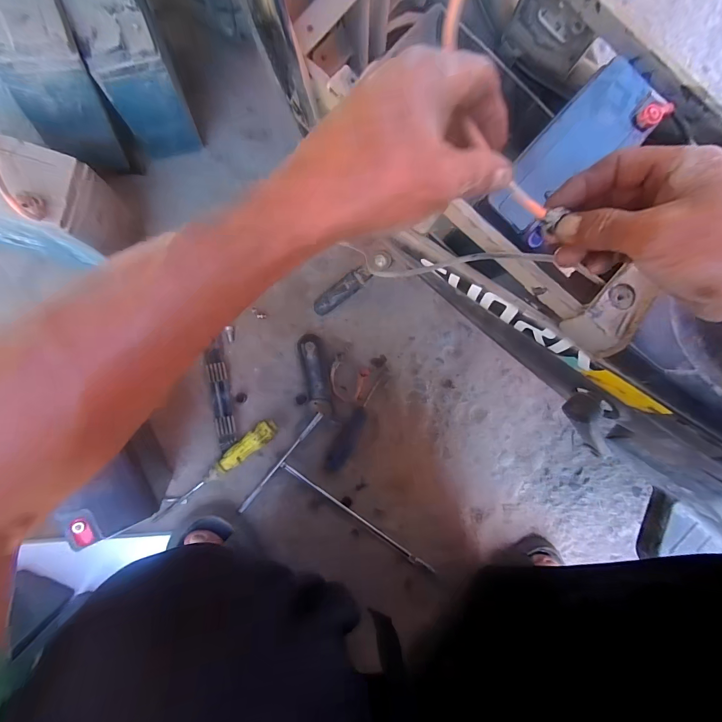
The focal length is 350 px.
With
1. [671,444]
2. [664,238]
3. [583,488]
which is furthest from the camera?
[583,488]

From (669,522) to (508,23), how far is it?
1.967ft

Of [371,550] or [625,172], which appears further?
[371,550]

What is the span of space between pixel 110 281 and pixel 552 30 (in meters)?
0.47

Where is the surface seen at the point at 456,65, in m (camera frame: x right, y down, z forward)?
(0.046, -0.142, 0.168)

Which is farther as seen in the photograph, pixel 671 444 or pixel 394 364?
pixel 394 364

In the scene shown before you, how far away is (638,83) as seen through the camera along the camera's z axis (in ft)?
0.98

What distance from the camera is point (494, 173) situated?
0.20 meters

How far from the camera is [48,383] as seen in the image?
0.475 feet

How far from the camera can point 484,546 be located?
558mm

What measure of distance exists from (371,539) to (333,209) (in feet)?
1.64

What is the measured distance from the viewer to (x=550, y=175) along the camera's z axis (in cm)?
29.5

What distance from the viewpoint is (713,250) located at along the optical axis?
0.18 m

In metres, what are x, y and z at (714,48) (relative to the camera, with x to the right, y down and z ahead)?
(0.713, -0.629, 0.709)

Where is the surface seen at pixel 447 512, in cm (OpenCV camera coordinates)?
(13.6, 23.9, 55.3)

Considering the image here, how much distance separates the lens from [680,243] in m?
0.19

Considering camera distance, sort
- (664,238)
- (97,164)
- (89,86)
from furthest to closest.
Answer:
(97,164), (89,86), (664,238)

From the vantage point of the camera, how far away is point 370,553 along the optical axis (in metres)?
0.52

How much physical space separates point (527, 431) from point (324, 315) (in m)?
0.39

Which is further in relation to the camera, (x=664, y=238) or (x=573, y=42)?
(x=573, y=42)

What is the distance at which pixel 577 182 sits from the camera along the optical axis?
233mm

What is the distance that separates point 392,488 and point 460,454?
4.79 inches

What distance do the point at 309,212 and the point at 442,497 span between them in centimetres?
51.1
